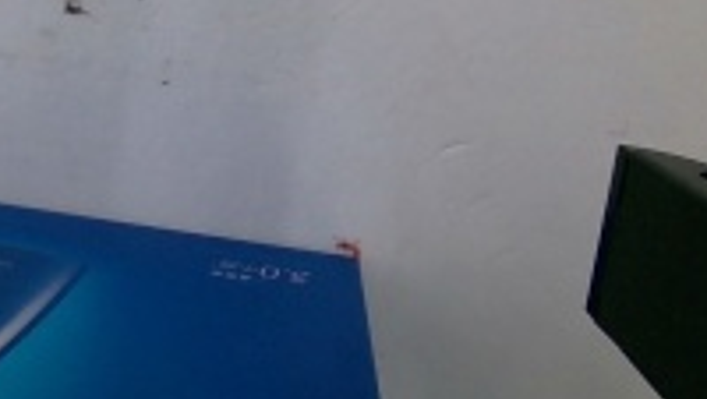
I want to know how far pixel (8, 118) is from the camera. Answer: 27.2 cm
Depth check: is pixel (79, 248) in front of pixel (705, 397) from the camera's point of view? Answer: nope
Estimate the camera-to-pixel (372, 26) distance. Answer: 27.2 cm
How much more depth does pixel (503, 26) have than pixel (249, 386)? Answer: 8.1 cm
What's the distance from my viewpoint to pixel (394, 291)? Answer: 30.3 cm
